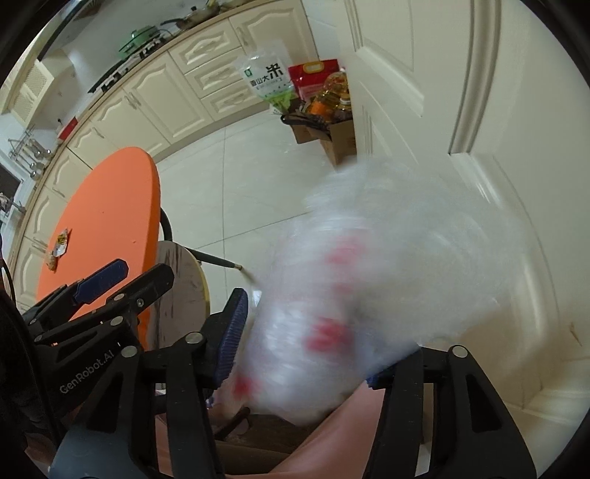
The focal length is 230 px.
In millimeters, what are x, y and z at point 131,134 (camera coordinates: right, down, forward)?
(-1285, -863, 1355)

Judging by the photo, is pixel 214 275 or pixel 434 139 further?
pixel 214 275

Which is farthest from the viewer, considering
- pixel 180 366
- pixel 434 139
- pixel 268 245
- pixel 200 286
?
pixel 268 245

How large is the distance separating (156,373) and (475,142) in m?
0.261

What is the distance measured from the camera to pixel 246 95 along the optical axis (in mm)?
1322

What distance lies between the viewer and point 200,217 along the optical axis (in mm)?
1233

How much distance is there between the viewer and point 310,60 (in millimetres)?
1136

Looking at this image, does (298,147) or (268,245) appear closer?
(268,245)

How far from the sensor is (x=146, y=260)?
18.9 cm

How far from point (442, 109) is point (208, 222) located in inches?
47.52

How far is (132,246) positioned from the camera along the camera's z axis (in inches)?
7.79

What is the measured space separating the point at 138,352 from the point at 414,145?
34.4 cm

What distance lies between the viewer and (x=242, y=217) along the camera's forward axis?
3.742 ft

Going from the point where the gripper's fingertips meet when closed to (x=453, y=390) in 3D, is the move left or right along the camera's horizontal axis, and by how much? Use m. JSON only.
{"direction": "right", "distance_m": 0.051}

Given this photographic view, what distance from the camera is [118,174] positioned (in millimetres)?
291

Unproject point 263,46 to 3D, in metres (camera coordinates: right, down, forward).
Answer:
(-0.170, -1.175, 0.999)

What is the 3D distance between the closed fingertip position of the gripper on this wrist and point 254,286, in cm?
87.3

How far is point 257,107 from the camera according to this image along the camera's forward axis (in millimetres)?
1427

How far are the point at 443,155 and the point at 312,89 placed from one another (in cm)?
102.6

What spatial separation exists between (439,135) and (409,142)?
97 mm

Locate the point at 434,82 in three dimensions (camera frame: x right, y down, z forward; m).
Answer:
(0.141, -0.157, 0.151)

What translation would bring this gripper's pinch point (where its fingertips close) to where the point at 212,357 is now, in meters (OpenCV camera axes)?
(-0.029, 0.004, -0.060)

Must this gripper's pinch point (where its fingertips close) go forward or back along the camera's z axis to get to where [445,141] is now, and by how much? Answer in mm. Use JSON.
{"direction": "forward", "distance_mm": 47}

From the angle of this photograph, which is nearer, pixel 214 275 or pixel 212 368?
pixel 212 368

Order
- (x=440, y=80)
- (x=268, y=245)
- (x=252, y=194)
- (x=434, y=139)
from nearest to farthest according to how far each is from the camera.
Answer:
1. (x=440, y=80)
2. (x=434, y=139)
3. (x=268, y=245)
4. (x=252, y=194)

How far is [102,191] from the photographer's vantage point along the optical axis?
29.3cm

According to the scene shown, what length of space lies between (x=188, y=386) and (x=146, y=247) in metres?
0.182
